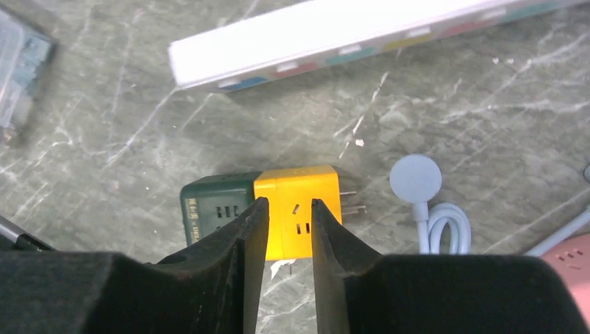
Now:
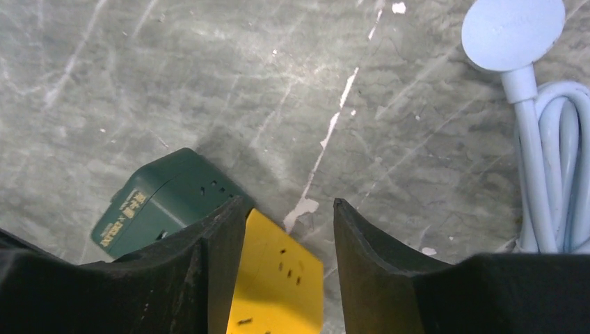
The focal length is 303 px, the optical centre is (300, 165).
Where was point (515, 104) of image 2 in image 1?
[416, 222]
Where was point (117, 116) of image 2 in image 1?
[160, 179]
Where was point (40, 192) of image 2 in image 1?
[91, 225]
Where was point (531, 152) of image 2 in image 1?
[423, 251]
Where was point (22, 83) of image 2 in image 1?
[91, 147]
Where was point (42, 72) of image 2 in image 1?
[109, 141]
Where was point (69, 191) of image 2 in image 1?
[114, 227]
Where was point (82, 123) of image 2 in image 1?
[132, 181]
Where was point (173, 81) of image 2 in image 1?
[205, 163]
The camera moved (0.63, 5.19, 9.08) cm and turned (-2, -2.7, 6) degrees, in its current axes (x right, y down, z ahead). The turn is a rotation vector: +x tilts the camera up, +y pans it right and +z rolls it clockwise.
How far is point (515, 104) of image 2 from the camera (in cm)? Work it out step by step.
Same point in image 1: (416, 222)
Lens distortion: small
Corrected for the turn = (416, 222) rotated by (2, 2.7, -6) degrees = (437, 199)
Shift in y = 199 - 104 = 95 px
Pixels from centre = 199 - 165 = 34 px
Depth = (focal length * move down - pixels from centre * move ahead) / shift = (303 * 5.19 - 34 * 9.08) / 95 = (1572.57 - 308.72) / 95 = 1263.85 / 95 = 13.3 cm
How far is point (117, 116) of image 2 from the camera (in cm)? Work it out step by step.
Same point in image 1: (160, 179)
Lens distortion: small
Corrected for the turn = (160, 179) rotated by (2, 2.7, -6) degrees = (179, 182)
Shift in y = 182 - 116 = 66 px
Pixels from centre = 182 - 165 = 17 px
Depth = (focal length * move down - pixels from centre * move ahead) / shift = (303 * 5.19 - 17 * 9.08) / 66 = (1572.57 - 154.36) / 66 = 1418.21 / 66 = 21.5 cm
